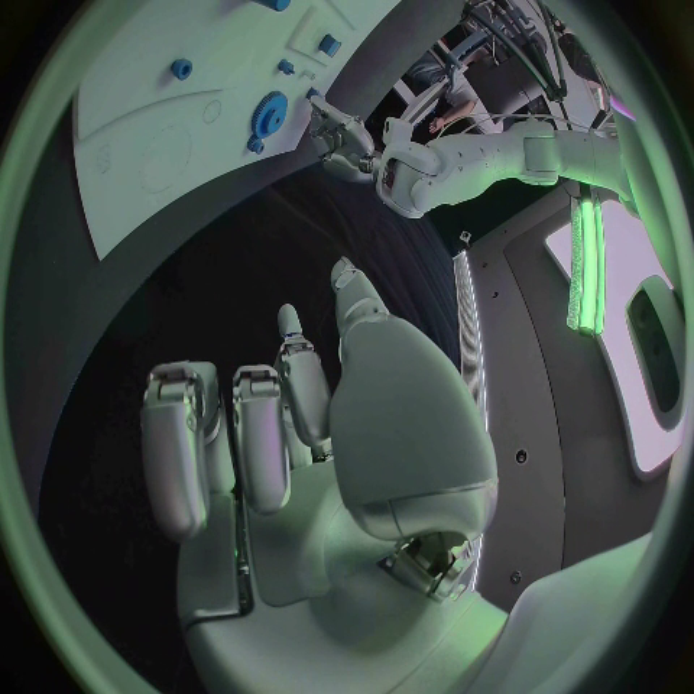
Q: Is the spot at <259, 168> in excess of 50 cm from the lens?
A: Nope
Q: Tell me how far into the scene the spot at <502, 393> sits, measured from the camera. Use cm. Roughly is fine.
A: ~117 cm
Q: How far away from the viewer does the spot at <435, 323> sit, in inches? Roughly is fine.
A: ~61 in
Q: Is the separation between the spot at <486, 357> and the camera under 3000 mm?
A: Yep
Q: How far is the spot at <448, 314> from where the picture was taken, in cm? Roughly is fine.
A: ~181 cm
